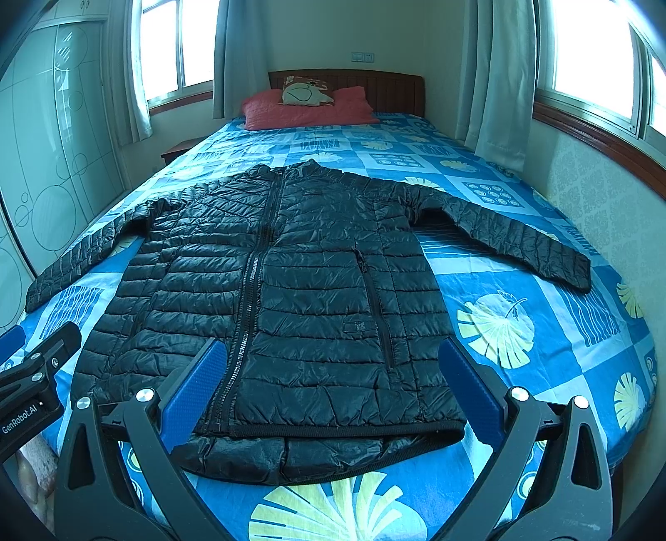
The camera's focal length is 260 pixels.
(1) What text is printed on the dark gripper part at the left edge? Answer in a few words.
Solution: GenRobot.AI
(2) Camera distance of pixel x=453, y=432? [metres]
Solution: About 0.190 m.
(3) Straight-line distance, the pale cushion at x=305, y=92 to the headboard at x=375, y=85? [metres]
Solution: About 0.569 m.
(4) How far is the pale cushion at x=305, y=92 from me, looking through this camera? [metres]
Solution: About 1.322 m.
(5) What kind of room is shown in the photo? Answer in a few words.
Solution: A bedroom
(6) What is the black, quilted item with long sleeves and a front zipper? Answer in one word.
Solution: Jacket
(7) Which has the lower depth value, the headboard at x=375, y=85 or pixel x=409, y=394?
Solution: Pixel x=409, y=394.
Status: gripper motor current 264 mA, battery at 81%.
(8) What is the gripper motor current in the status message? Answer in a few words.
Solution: 264 mA
